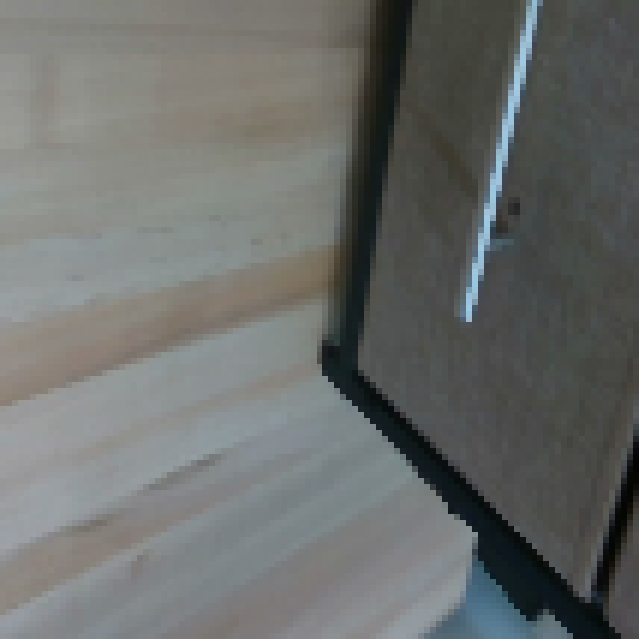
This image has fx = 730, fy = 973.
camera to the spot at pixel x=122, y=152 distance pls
Approximately 409 mm.

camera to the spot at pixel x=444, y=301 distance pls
Approximately 492 mm.

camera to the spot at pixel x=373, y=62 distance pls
Approximately 531 mm.

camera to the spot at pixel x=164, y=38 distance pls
Approximately 406 mm.

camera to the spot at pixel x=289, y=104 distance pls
Approximately 487 mm.

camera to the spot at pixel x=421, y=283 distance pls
Approximately 506 mm.

